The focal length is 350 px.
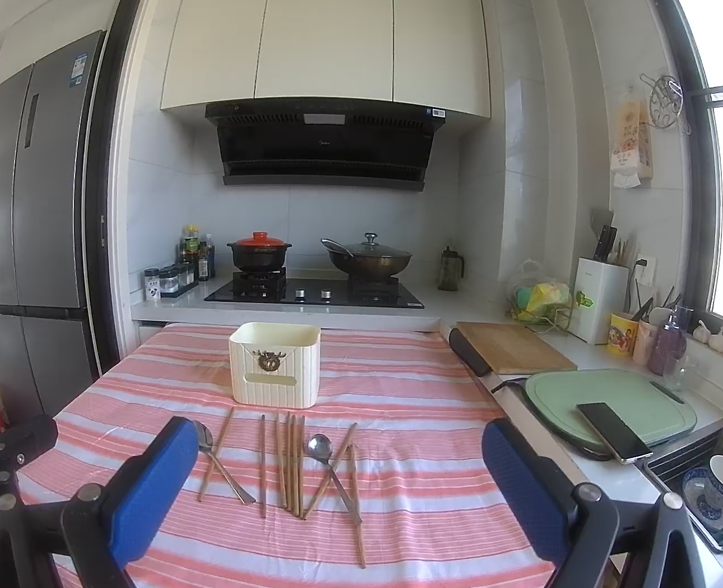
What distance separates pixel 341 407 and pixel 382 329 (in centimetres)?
47.0

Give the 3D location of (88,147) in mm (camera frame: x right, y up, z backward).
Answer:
(-869, 499, -782)

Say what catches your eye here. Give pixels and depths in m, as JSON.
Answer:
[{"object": "green board", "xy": [608, 405], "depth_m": 0.495}, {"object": "cream utensil holder", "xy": [274, 372], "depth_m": 0.591}, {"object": "wooden cutting board", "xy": [513, 349], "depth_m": 0.757}]

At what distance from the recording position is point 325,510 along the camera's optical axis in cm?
36.9

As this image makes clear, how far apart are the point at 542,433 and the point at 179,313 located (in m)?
1.045

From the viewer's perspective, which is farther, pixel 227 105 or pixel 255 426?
pixel 227 105

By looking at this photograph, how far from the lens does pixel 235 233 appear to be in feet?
5.034

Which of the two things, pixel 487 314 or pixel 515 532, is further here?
pixel 487 314

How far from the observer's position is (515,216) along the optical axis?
44.08 inches

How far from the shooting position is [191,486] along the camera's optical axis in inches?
14.67

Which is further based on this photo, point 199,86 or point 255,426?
point 199,86

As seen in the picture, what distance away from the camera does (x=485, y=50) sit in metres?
1.084

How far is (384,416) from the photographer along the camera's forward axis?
0.603m

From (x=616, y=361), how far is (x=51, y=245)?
1858mm

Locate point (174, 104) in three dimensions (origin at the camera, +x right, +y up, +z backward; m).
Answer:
(-0.698, 0.747, -1.035)

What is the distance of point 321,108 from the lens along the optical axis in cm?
111.5

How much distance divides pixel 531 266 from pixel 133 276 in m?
1.387

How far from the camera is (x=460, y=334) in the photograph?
35.85 inches
